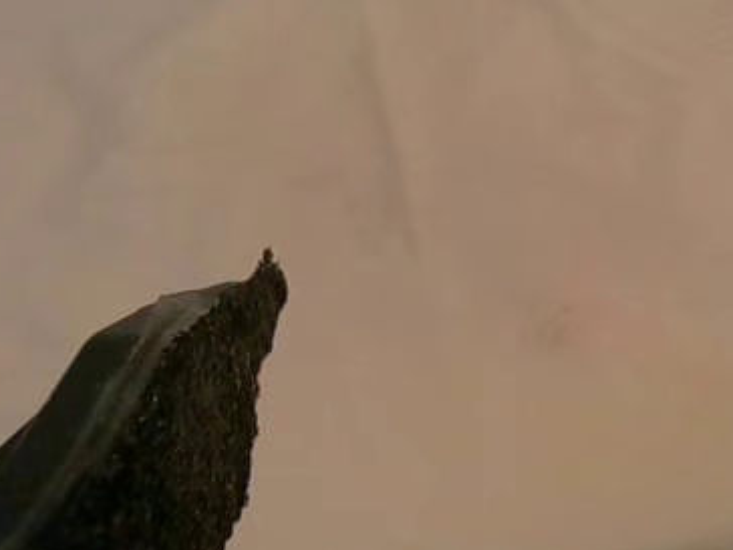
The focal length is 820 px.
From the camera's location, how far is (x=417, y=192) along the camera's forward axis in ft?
1.473

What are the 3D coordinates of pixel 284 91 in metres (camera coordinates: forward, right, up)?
(0.497, -0.048, 0.112)

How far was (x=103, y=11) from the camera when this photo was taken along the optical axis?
1.785 ft

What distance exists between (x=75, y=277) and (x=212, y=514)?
379 millimetres

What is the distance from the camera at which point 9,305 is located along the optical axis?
1.427ft

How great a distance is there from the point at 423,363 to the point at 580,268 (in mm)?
96

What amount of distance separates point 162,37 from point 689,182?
33.9 cm

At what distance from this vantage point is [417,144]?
0.467m

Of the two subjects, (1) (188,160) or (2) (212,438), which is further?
(1) (188,160)

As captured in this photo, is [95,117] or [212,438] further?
[95,117]

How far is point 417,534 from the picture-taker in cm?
35.8

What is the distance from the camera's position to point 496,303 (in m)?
0.409

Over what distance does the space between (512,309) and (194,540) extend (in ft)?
1.104

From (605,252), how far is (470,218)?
0.074 m

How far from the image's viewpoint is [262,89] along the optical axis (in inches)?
19.65

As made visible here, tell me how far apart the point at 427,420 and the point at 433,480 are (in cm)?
2.8

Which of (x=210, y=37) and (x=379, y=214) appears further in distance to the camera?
(x=210, y=37)

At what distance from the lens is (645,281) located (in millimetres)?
405

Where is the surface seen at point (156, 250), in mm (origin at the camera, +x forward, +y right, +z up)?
(445, -110, 13)

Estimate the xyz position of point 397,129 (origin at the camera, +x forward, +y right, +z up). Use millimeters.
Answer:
(474, 19, 85)

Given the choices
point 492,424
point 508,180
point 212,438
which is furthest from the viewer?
point 508,180

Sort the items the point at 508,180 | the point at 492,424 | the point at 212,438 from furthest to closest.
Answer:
the point at 508,180, the point at 492,424, the point at 212,438

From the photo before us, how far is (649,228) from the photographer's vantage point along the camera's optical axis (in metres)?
0.421
